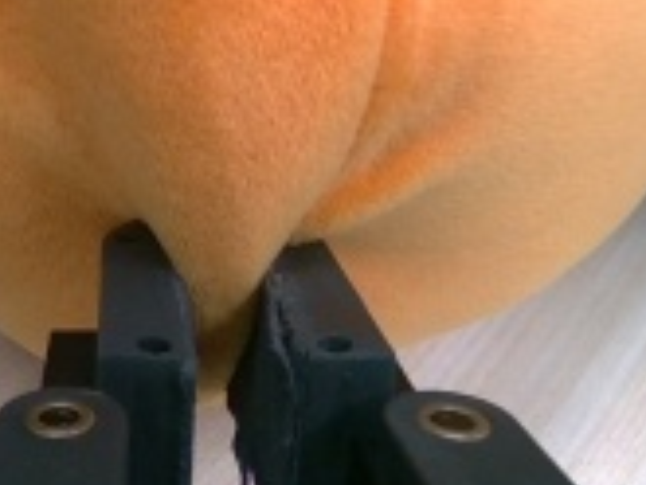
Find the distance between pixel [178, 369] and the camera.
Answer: About 3.1 inches
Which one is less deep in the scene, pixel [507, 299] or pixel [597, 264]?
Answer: Pixel [507, 299]
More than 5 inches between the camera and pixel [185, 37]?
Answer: No
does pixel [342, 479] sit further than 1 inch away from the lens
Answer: Yes
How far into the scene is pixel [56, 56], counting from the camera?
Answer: About 3.3 inches
